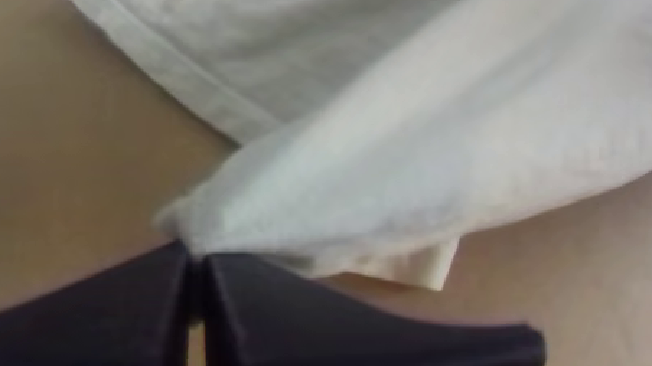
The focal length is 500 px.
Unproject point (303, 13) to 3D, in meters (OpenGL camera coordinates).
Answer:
(-0.010, 0.093, -0.265)

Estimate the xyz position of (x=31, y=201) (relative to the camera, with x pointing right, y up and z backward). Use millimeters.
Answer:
(-152, -13, -227)

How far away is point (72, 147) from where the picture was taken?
0.784 feet

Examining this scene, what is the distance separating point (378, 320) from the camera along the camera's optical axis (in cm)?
6.3

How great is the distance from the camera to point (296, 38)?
10.22 inches

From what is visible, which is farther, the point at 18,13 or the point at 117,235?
the point at 18,13

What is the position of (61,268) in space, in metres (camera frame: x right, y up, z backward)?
(-0.125, -0.045, -0.214)

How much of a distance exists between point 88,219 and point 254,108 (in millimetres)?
100

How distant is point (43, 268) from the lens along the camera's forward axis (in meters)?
0.214

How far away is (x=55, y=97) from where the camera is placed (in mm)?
251

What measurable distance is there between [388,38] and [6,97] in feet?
0.750

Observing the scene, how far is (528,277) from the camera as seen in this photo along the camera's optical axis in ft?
0.696

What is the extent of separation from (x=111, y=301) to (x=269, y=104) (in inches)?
7.55

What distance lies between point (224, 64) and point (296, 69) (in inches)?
1.54

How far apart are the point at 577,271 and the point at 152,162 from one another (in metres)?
0.214

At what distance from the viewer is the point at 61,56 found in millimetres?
262

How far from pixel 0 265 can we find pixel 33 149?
2.71 inches

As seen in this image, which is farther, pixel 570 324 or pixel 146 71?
pixel 146 71

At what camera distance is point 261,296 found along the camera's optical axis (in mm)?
72

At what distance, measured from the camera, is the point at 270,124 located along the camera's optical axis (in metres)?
0.241

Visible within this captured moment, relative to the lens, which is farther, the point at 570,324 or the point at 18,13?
the point at 18,13
